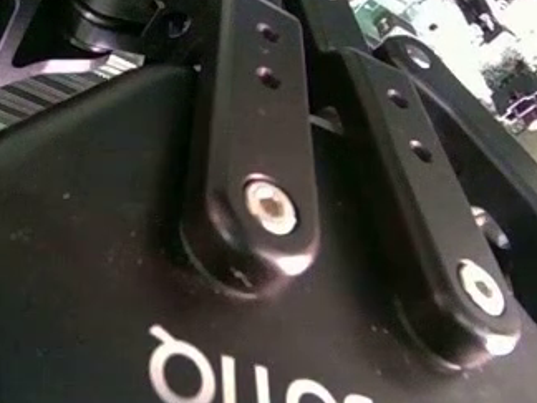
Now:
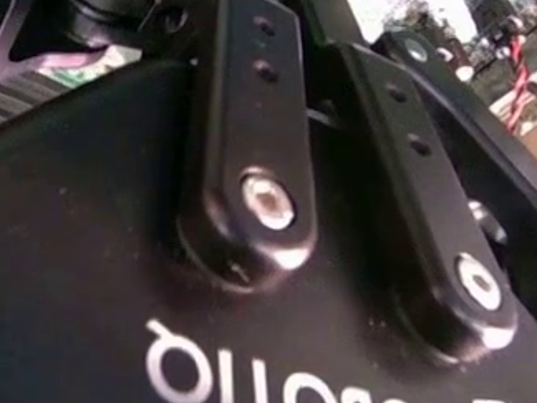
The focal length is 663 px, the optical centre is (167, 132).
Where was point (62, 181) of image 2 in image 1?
on the gripper
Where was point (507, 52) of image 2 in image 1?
out of view
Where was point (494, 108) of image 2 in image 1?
out of view
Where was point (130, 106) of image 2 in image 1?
on the gripper
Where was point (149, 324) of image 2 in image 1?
on the gripper
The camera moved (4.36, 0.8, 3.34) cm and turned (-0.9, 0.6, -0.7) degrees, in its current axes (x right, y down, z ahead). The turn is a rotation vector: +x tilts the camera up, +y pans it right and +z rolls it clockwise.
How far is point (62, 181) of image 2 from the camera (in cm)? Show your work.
In image 1: it moves with the camera, so can't triangulate
Depth ≈ 6.3 cm
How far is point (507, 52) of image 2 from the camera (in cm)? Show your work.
In image 1: out of view, so can't triangulate
Depth ≈ 17.5 cm
